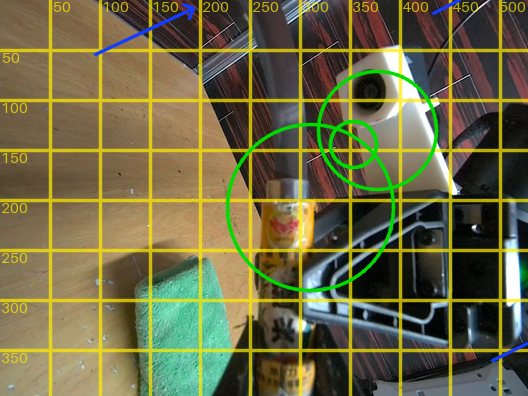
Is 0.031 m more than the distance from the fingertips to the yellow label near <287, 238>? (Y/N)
N
